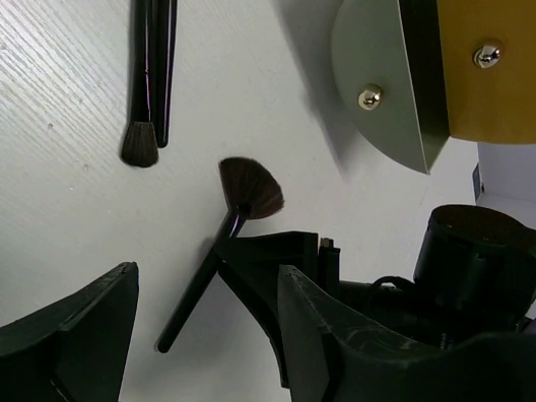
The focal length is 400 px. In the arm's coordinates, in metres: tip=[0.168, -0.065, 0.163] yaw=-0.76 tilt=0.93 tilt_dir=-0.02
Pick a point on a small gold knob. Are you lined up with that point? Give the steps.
Small gold knob: at (372, 94)
Going straight down, the gripper lands at: (45, 201)
Error right in the picture: about 0.275 m
Error up in the picture: about 0.067 m
Picture right, in the arm's axes = (cos(yaw), sin(yaw)) = (cos(-0.76), sin(-0.76)) = (0.725, -0.689)
Picture up, in the arm's axes = (-sin(yaw), cos(yaw)) = (0.689, 0.725)
Move = error right * picture right + error up * picture up = 0.275 * (0.725, -0.689) + 0.067 * (0.689, 0.725) = (0.246, -0.141) m
New position = tip + move = (0.168, -0.065) + (0.246, -0.141) = (0.414, -0.206) m
Distance to move = sqrt(0.246^2 + (-0.141)^2) = 0.284 m
Lined up (within 0.02 m)? 0.284 >= 0.02, so no
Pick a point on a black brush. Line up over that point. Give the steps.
Black brush: at (252, 191)
Going straight down, the gripper lands at: (45, 201)
Error right in the picture: about 0.176 m
Error up in the picture: about -0.018 m, after correcting for the viewing angle (in raw pixels, the point is above the landing spot)
Picture right, in the arm's axes = (cos(yaw), sin(yaw)) = (cos(-0.76), sin(-0.76)) = (0.725, -0.689)
Picture up, in the arm's axes = (-sin(yaw), cos(yaw)) = (0.689, 0.725)
Move = error right * picture right + error up * picture up = 0.176 * (0.725, -0.689) + (-0.018) * (0.689, 0.725) = (0.115, -0.134) m
New position = tip + move = (0.168, -0.065) + (0.115, -0.134) = (0.283, -0.199) m
Distance to move = sqrt(0.115^2 + (-0.134)^2) = 0.177 m
Lined up to begin with (within 0.02 m)? 0.177 >= 0.02, so no
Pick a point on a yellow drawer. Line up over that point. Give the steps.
Yellow drawer: at (495, 102)
Going straight down, the gripper lands at: (45, 201)
Error right in the picture: about 0.362 m
Error up in the picture: about 0.061 m
Picture right, in the arm's axes = (cos(yaw), sin(yaw)) = (cos(-0.76), sin(-0.76)) = (0.725, -0.689)
Picture up, in the arm's axes = (-sin(yaw), cos(yaw)) = (0.689, 0.725)
Move = error right * picture right + error up * picture up = 0.362 * (0.725, -0.689) + 0.061 * (0.689, 0.725) = (0.304, -0.205) m
New position = tip + move = (0.168, -0.065) + (0.304, -0.205) = (0.472, -0.270) m
Distance to move = sqrt(0.304^2 + (-0.205)^2) = 0.367 m
Lined up to begin with (within 0.02 m)? 0.367 >= 0.02, so no
